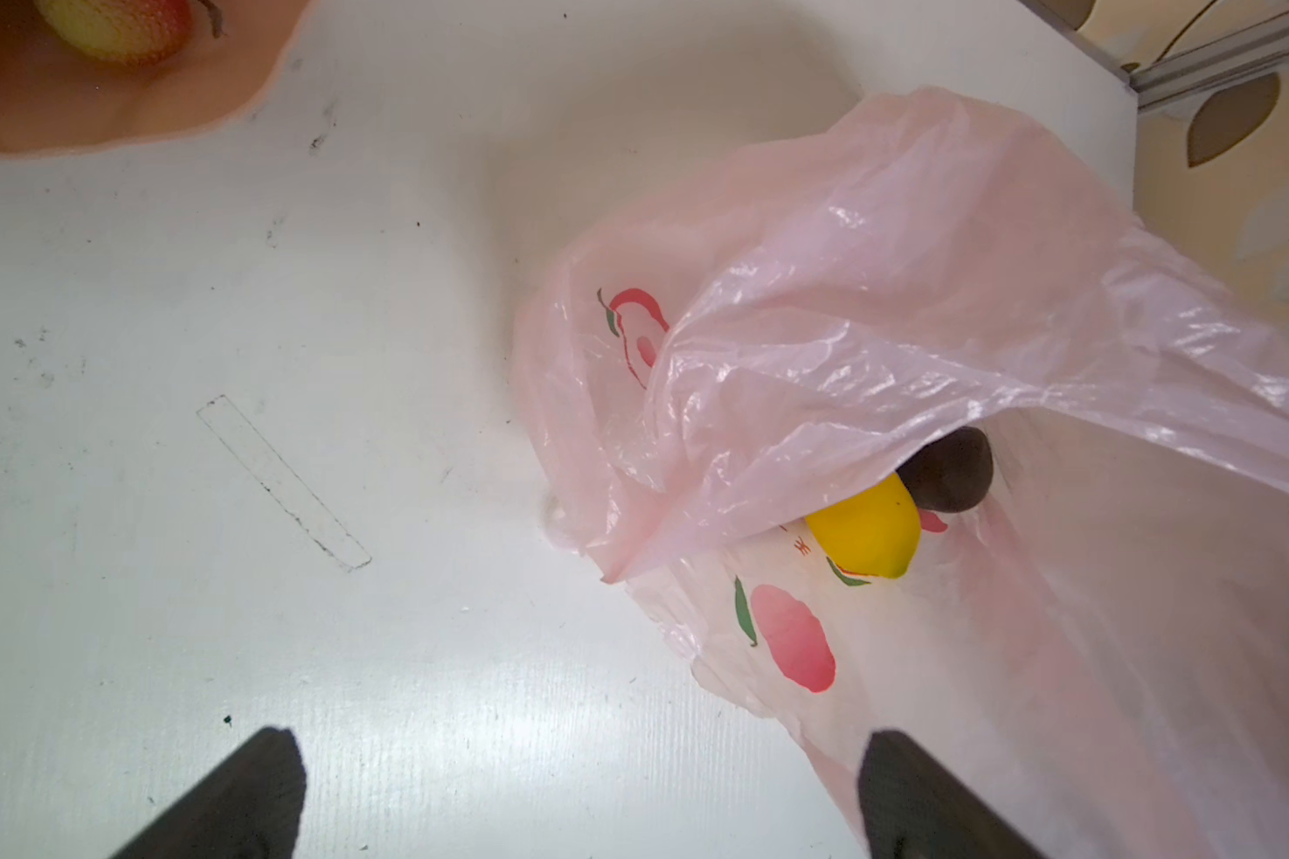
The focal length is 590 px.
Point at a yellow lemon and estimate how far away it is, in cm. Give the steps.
Location: (862, 529)
Edges: (831, 558), (918, 513)
Span in the image = sqrt((918 - 831)^2 + (558 - 513)^2) = 98 px
Real span ≈ 5.7 cm
Distance from the camera = focal length * real span / span in the image = 590 * 5.7 / 98 = 34.3 cm
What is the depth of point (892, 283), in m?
0.208
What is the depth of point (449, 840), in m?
0.283
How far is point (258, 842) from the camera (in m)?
0.082
